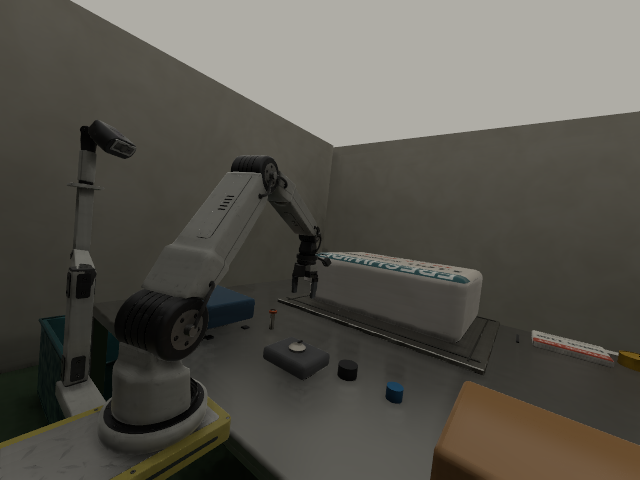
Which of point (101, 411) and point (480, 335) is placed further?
point (480, 335)

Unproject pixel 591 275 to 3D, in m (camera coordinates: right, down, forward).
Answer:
(2.937, 0.384, 2.906)

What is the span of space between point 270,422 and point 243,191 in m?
0.543

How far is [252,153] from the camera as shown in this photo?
352.9 cm

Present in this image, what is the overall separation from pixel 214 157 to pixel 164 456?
3.213 m

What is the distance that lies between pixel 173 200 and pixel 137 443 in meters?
2.884

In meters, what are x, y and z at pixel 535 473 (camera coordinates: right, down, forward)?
(0.283, 0.307, 0.353)

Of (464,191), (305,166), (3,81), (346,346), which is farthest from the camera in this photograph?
(305,166)

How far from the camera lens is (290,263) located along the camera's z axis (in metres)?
4.347

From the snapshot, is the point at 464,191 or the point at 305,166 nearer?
the point at 464,191

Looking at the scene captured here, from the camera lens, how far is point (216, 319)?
1.030 metres

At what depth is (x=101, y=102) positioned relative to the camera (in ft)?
7.435

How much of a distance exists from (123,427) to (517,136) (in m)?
4.311

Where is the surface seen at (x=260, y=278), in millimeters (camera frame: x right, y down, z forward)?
(-859, 556, 3878)

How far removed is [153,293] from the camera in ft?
1.249

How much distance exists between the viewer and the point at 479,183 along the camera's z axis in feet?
11.704

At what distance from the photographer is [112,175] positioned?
238.1cm

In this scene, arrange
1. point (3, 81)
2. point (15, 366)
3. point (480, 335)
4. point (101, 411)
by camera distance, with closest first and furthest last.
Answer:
point (101, 411) < point (480, 335) < point (3, 81) < point (15, 366)

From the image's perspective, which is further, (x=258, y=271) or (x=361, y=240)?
(x=361, y=240)

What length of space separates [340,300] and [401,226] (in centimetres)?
296.2

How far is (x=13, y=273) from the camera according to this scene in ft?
6.494

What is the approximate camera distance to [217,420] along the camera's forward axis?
0.402 metres

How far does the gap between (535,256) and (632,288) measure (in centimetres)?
82.3
